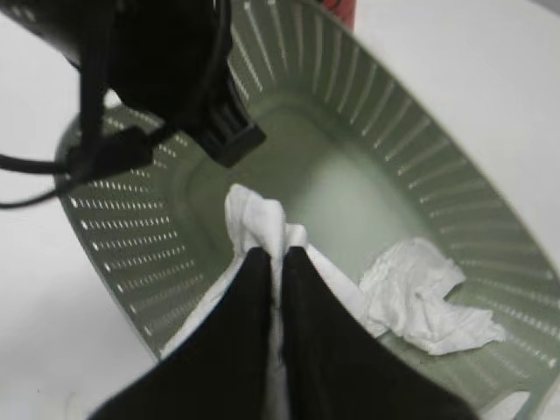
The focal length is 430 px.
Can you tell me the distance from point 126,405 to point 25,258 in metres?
0.307

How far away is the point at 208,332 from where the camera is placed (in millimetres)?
79

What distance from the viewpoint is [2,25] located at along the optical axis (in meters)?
0.393

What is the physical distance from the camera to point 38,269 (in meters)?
0.310

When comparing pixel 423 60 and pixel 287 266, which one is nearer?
pixel 287 266

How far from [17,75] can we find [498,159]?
396 mm

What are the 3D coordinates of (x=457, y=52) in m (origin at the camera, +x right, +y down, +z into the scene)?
(0.142, -0.115, 0.350)

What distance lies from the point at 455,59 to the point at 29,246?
357 millimetres

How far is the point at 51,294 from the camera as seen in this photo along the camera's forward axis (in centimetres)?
30.3

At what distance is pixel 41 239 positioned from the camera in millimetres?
318

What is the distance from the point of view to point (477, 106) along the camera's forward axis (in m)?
0.332

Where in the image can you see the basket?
(385, 217)

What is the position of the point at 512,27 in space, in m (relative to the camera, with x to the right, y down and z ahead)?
(0.187, -0.136, 0.352)

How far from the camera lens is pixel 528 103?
1.075ft

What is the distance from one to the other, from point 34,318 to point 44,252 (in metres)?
0.046

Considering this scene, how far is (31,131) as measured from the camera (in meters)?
0.348

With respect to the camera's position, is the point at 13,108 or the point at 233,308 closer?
the point at 233,308

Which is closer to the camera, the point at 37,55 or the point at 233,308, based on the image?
the point at 233,308
